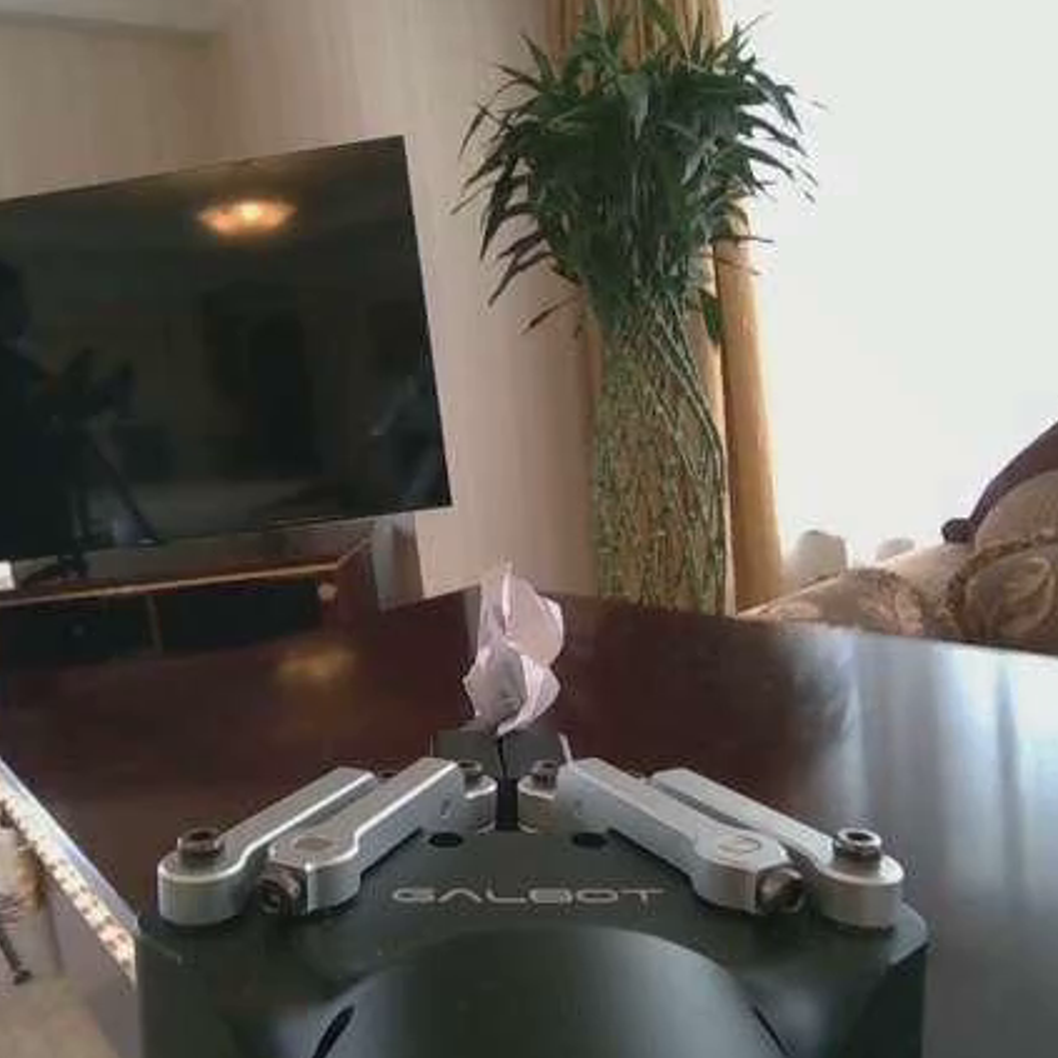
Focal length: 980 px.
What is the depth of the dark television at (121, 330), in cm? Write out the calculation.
Actual span ≈ 88.2 cm
Endpoints: (100, 186), (152, 540)
Span in pixels = sqrt((152 - 100)^2 + (540 - 186)^2) = 358 px
Distance = focal length * actual span / span in pixels = 980 * 88.2 / 358 = 241.4 cm
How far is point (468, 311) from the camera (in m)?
2.74
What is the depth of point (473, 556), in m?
2.80
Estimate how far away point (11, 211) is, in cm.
240.5
